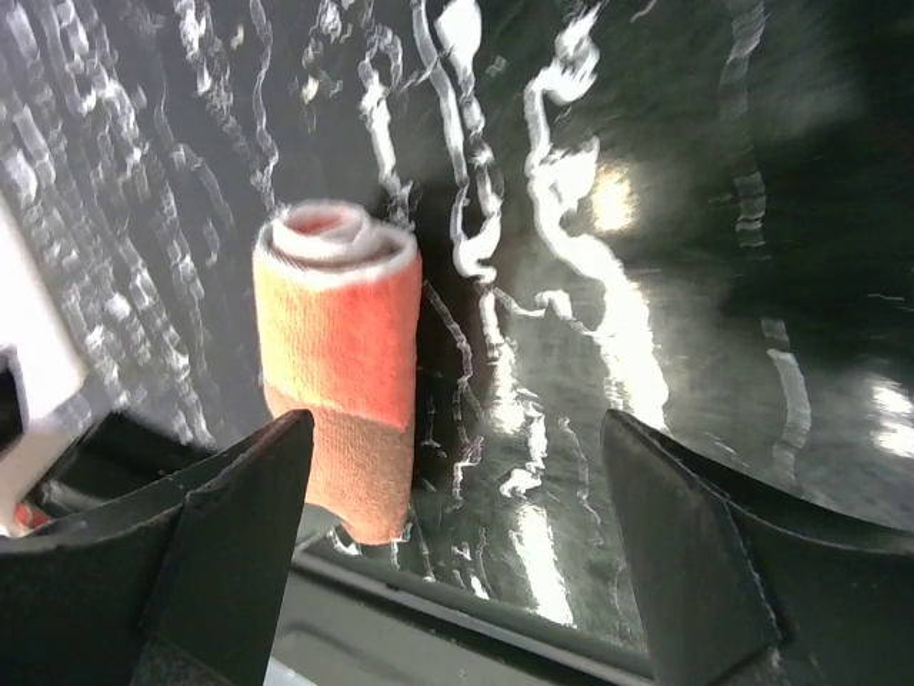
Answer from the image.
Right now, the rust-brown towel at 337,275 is 70 millimetres from the gripper tips.
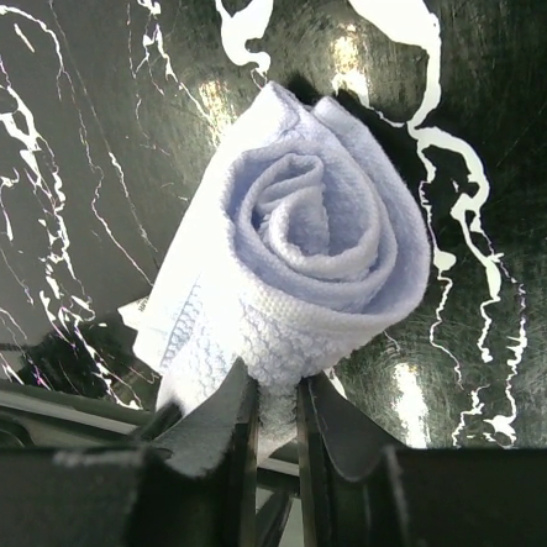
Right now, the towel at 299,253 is 47 millimetres from the gripper tips.
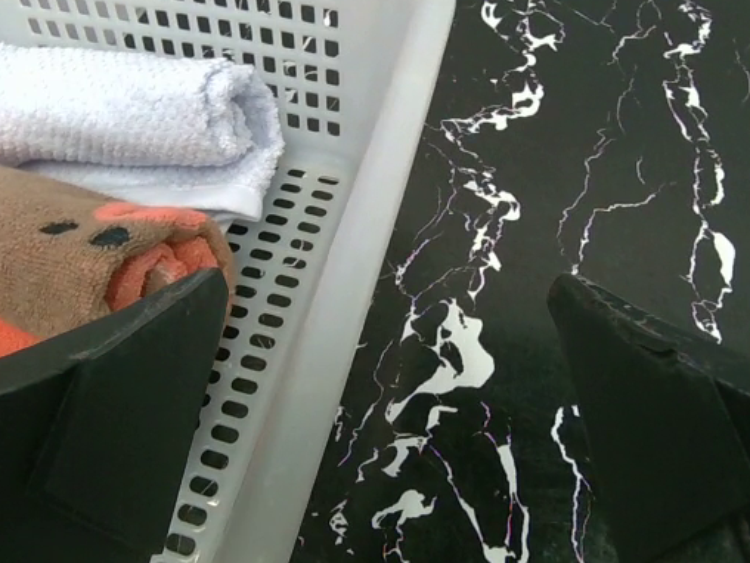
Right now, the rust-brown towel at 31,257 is 116 millimetres from the gripper tips.
